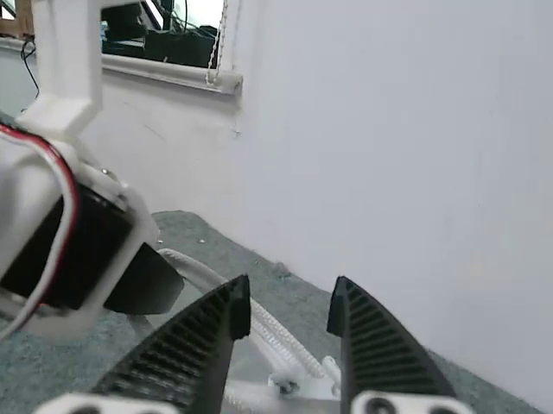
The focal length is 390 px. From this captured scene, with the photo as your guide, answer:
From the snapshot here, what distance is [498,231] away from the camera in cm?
45.1

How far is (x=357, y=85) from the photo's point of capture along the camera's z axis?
52.1 centimetres

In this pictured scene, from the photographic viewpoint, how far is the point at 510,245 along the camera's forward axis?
0.447 m

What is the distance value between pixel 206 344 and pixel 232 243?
26.50 inches

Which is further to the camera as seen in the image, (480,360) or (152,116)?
(152,116)

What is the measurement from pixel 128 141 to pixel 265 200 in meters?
0.421

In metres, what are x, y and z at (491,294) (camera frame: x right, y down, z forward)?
(0.252, 0.106, 0.476)

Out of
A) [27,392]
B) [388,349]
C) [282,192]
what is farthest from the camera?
[282,192]

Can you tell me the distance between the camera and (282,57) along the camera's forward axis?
580 mm

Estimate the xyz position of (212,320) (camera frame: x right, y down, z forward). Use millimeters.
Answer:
(-19, 30, 104)

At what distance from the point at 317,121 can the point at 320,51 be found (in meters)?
0.095

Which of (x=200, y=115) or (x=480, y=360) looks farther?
(x=200, y=115)

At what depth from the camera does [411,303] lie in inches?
21.63

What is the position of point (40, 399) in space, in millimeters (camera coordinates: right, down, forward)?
(-229, 181, 364)

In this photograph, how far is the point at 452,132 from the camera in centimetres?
45.8

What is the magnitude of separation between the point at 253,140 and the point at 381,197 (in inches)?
9.89

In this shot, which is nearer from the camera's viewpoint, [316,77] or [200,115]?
[316,77]

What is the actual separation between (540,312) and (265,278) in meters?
0.396

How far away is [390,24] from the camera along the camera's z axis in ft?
1.529

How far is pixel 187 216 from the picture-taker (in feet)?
2.759

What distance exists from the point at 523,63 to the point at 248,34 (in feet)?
1.263

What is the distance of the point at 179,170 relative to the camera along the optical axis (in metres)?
0.825

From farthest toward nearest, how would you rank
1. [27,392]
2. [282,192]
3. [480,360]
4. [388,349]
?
1. [282,192]
2. [480,360]
3. [27,392]
4. [388,349]
